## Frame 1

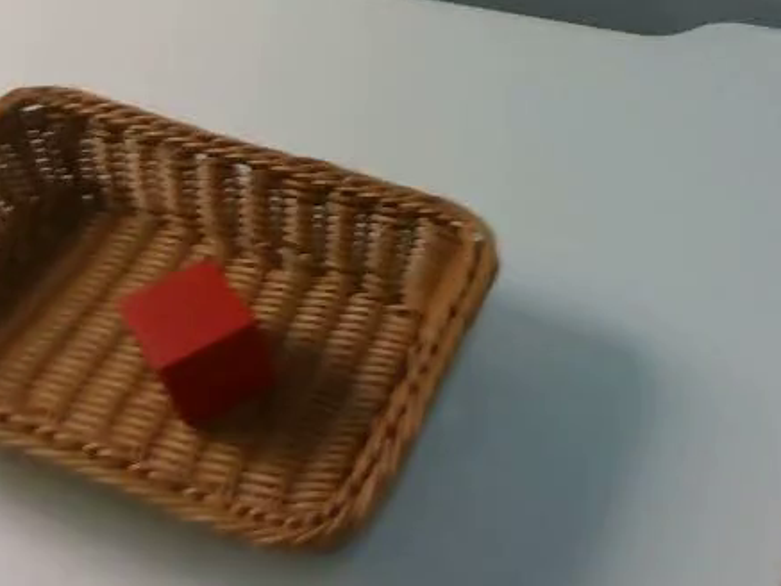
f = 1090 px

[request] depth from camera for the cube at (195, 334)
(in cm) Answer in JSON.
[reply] {"answer_cm": 50.5}
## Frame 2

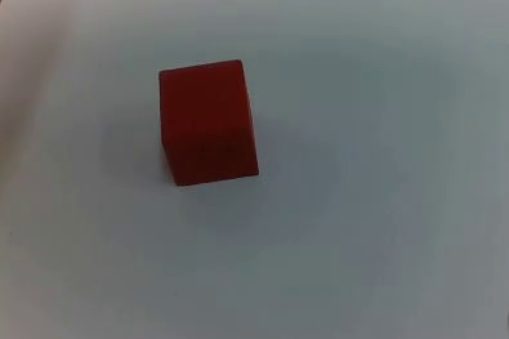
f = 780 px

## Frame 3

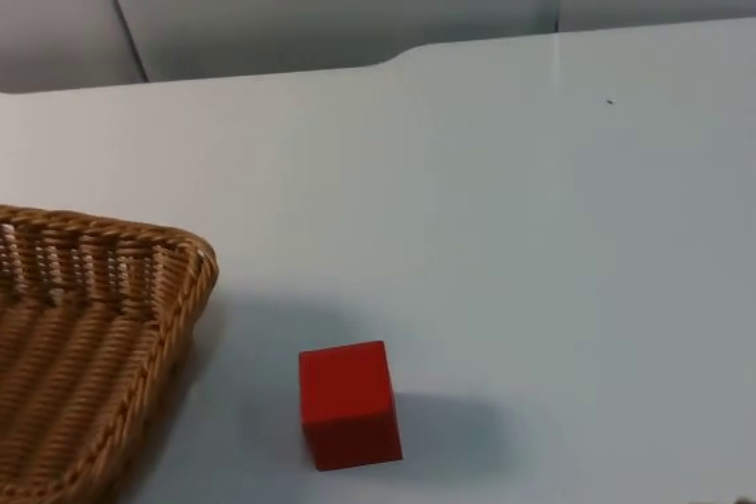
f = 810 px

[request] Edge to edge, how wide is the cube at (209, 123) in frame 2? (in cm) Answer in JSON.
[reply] {"answer_cm": 4.9}
